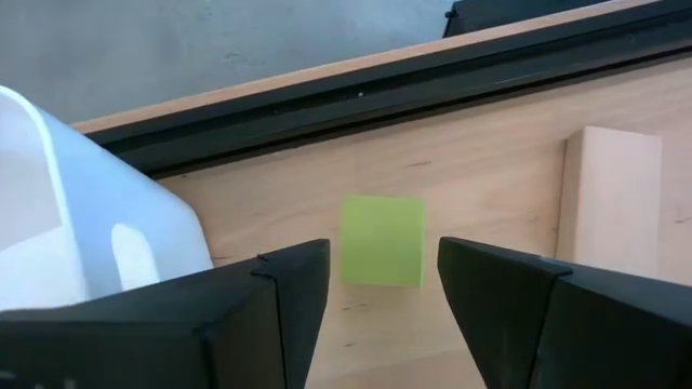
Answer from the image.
Operator: Could you tell me the width of the light green block at pixel x=381, y=240? Roughly is fine.
Robot: ~3 cm
Operator: Find the distance between the tan block at pixel x=611, y=200 and the camera. Roughly is fine.
Robot: ~14 cm
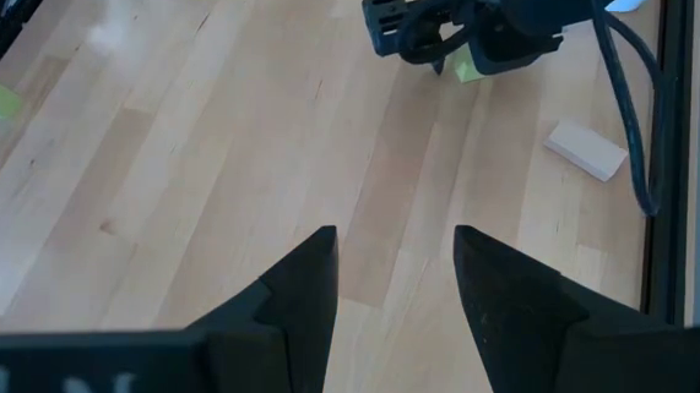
Operator: Could you tell me the width of the tan block at pixel x=587, y=149? Roughly is fine.
Robot: ~4 cm
Operator: Find the distance between the tan block at pixel x=587, y=149 and the camera. Roughly is fine.
Robot: ~35 cm
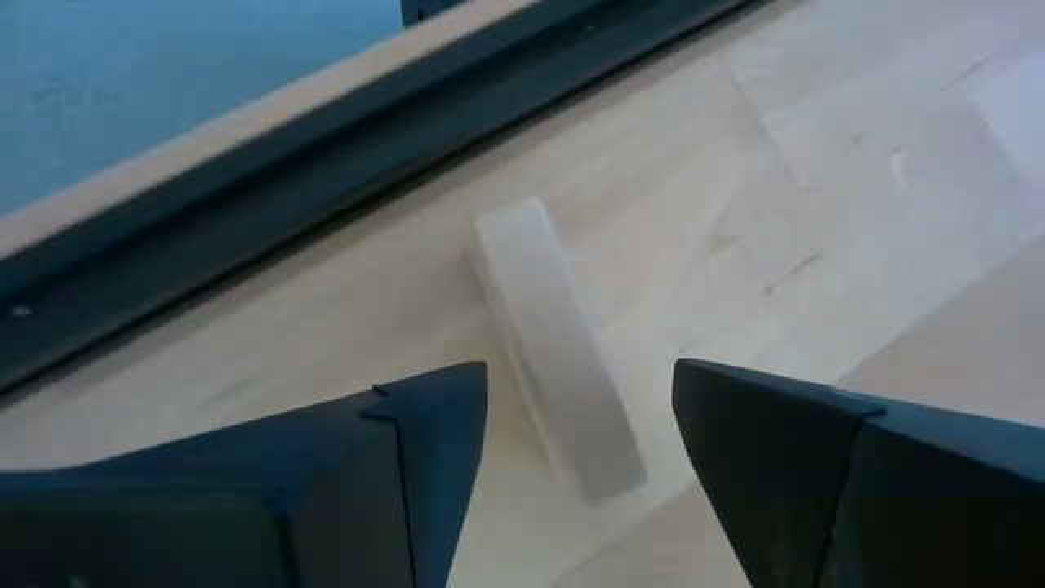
Operator: Could you tell me the width of the pale tan block at pixel x=555, y=350? Roughly is fine.
Robot: ~2 cm
Operator: Find the distance between the pale tan block at pixel x=555, y=350 and the camera. Roughly is fine.
Robot: ~12 cm
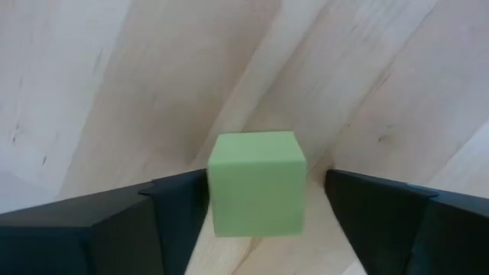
Operator: Find the distance between the light green block at pixel x=257, y=182 and the camera. Roughly is fine.
Robot: ~8 cm
